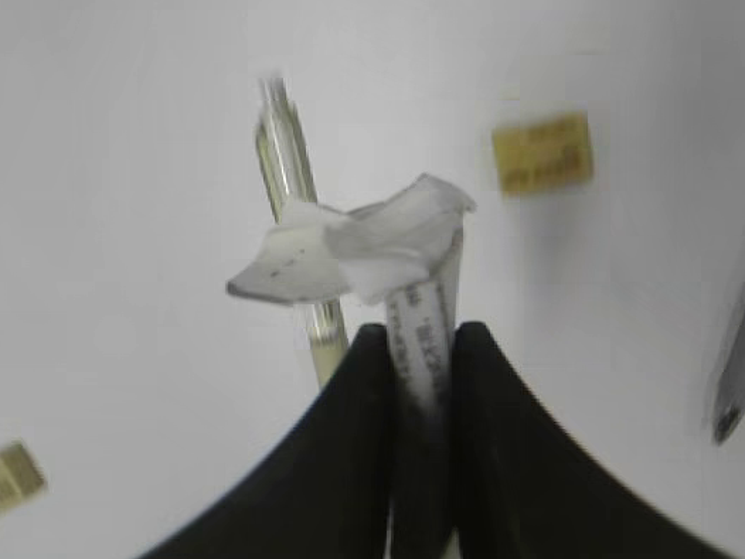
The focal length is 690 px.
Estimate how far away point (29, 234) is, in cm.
28.2
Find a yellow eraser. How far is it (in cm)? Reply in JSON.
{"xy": [544, 156], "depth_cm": 25.9}
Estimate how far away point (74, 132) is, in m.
0.27
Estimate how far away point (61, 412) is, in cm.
29.6
